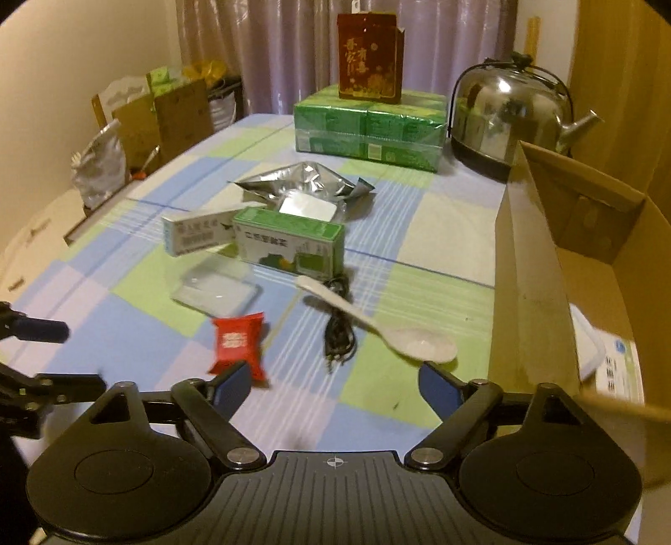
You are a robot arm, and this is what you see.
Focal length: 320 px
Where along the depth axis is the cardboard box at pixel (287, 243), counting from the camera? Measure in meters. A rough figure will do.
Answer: The cardboard box at pixel (287, 243) appears at a camera distance of 0.29 meters.
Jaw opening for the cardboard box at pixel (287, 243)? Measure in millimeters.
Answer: The width across the cardboard box at pixel (287, 243) works out to 57 millimeters.
